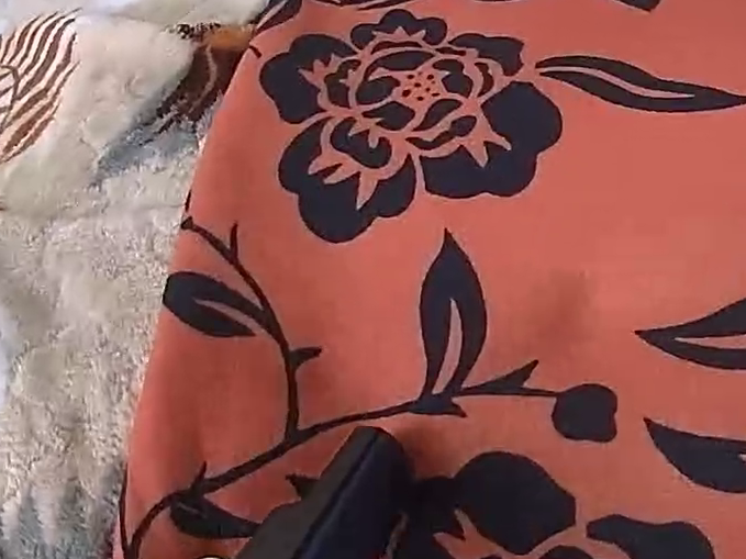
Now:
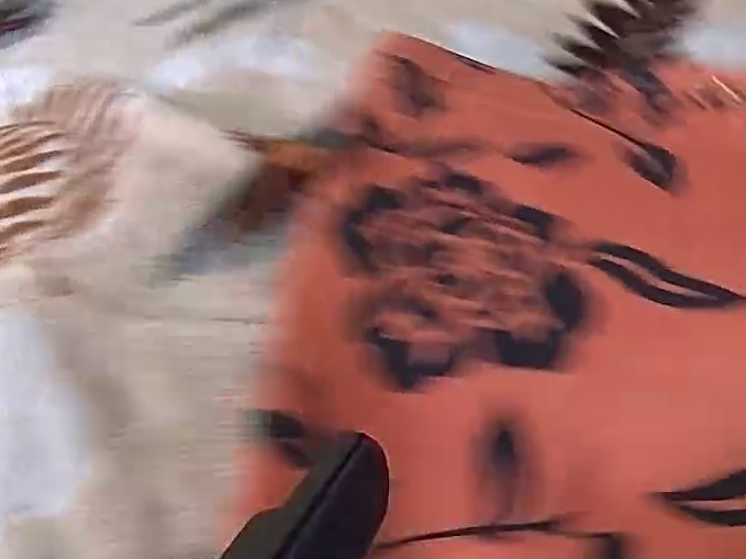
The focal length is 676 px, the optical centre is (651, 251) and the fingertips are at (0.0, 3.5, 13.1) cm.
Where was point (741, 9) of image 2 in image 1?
out of view
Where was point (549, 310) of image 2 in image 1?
[516, 133]
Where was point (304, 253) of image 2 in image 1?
[236, 110]
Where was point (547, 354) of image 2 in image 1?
[514, 180]
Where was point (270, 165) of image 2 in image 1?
[211, 49]
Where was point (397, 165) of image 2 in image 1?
[340, 14]
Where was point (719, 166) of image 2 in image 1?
out of view
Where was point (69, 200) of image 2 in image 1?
[12, 129]
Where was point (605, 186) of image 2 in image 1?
[576, 10]
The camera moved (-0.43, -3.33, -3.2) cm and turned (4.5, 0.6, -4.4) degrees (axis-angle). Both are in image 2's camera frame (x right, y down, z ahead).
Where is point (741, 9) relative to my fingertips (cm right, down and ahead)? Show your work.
In image 1: out of view, so can't triangulate
Depth ≈ 33.7 cm
Right of the camera ≈ 4.7 cm
Down from the camera ≈ -12.7 cm
From the fingertips = (right, down, depth) - fingertips = (4.7, -12.7, 33.7) - (0.0, 3.5, 13.1) = (4.7, -16.2, 20.6) cm
Between the fingers? no
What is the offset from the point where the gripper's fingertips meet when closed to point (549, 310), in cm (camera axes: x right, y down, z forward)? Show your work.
In image 1: (516, 133)
Lens distortion: small
Corrected for the turn = (516, 133) rotated by (-4.5, -0.6, 4.4) degrees = (518, 177)
Parallax in y = 177 - 310 = -133 px
Pixels from centre = 177 - 251 = -74 px
Depth = (focal length × move down - pixels from centre × move ahead) / parallax = (676 × (-3.33) - (-74) × (-3.2)) / (-133) = (-2251.08 - 236.8) / (-133) = -2487.88 / (-133) = 18.7 cm
Right of the camera = (x - centre x) × depth / focal length = (549 - 651) × 18.7 / 676 = -2.8 cm
Down from the camera = (y - centre y) × depth / focal length = (310 - 251) × 18.7 / 676 = 1.6 cm
From the fingertips = (right, down, depth) - fingertips = (-2.8, 1.6, 18.7) - (0.0, 3.5, 13.1) = (-2.8, -1.9, 5.6) cm
Between the fingers? no
